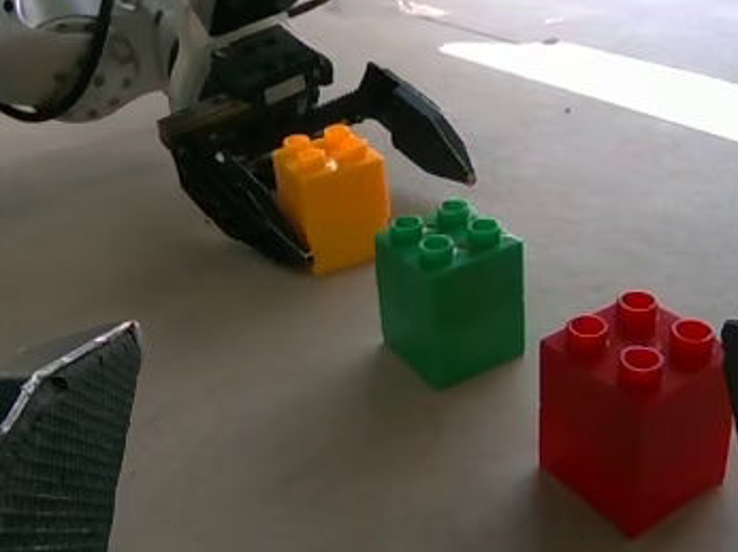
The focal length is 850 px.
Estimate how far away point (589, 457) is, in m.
0.192
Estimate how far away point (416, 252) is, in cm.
23.7
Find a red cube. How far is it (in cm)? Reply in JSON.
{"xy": [632, 408], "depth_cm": 17.5}
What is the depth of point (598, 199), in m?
0.330
